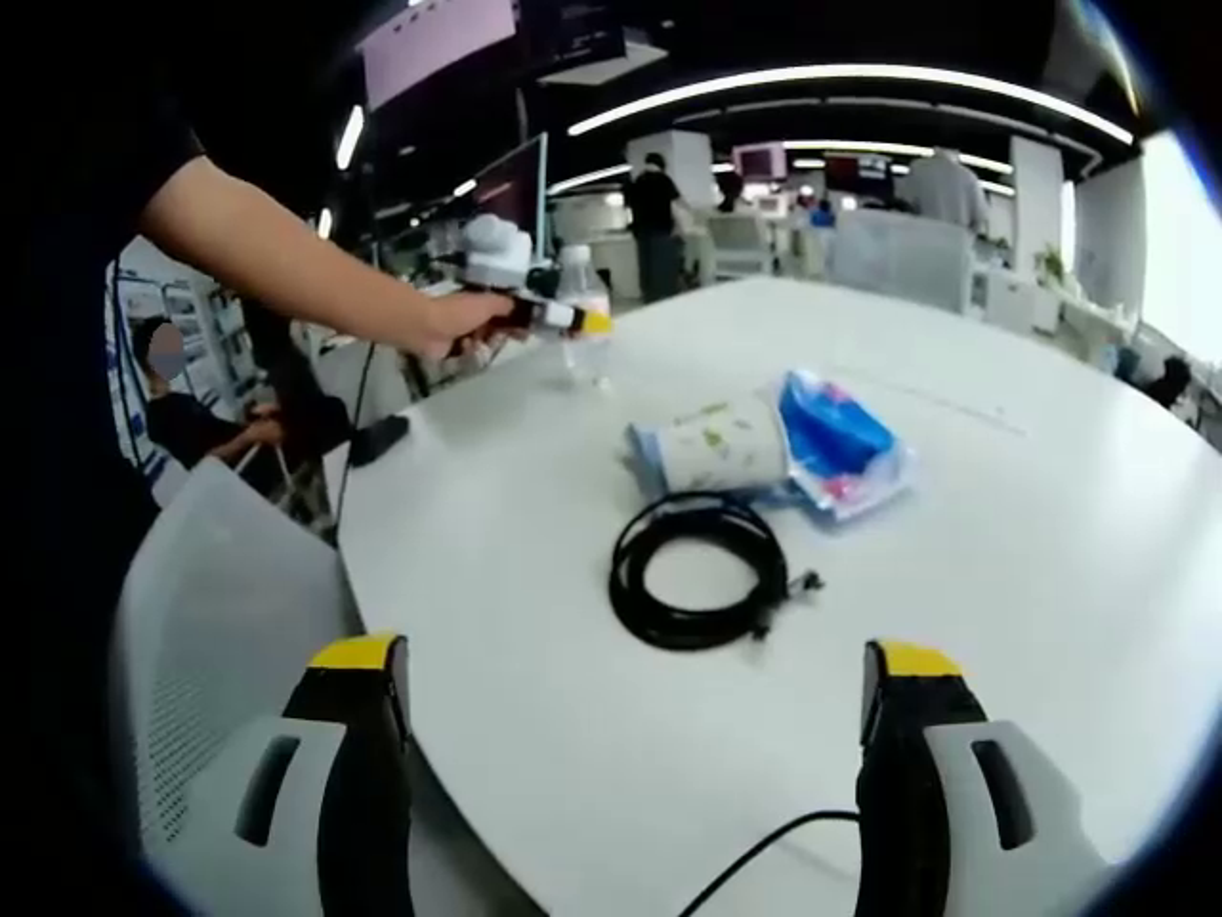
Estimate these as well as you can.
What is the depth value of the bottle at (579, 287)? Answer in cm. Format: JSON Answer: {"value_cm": 43.9}
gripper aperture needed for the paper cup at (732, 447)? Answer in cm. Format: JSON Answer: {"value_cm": 8.2}
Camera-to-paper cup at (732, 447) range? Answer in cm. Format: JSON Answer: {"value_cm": 25.3}
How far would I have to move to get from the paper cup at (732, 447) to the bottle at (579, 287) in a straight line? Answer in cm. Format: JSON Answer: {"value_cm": 29.8}
